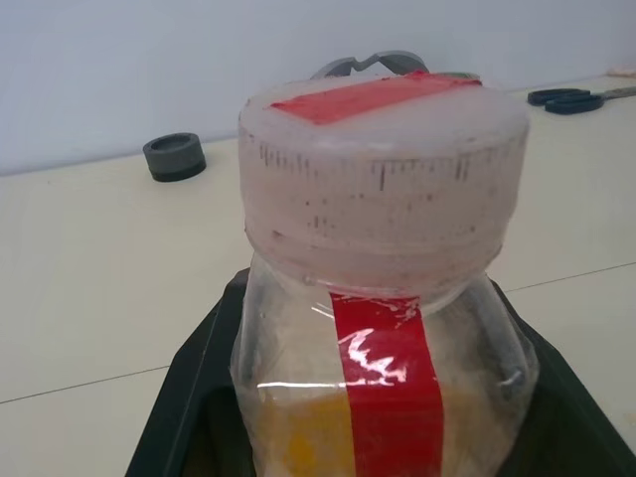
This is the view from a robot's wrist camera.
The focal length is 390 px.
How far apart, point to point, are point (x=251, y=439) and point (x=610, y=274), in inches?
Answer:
9.9 in
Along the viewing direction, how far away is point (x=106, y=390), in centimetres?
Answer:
21.0 cm
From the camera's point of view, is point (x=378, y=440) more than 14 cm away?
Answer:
no
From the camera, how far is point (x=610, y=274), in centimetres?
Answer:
23.4 cm
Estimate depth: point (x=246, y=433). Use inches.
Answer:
2.4 in
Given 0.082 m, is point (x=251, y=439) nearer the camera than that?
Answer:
yes
